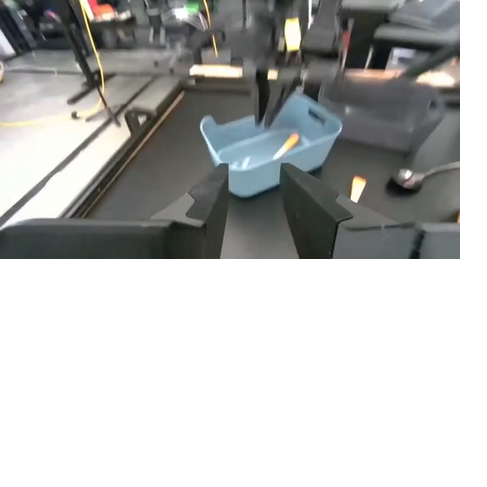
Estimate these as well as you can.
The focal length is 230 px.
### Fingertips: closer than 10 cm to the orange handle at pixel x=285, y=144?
No

